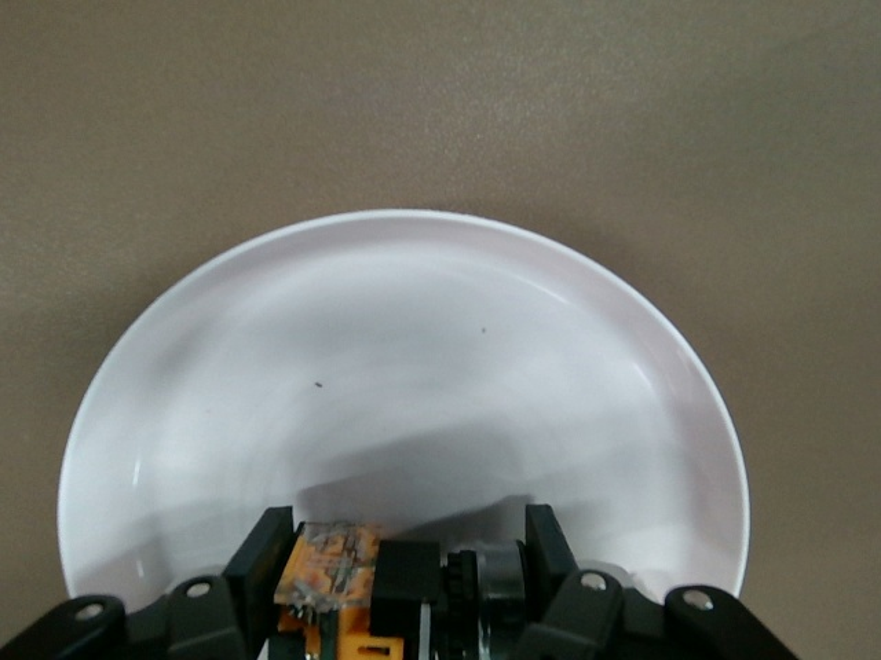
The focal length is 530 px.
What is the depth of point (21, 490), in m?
0.16
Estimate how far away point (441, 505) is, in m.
0.16
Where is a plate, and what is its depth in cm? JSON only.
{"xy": [417, 371], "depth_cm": 14.9}
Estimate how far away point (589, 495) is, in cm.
15.8
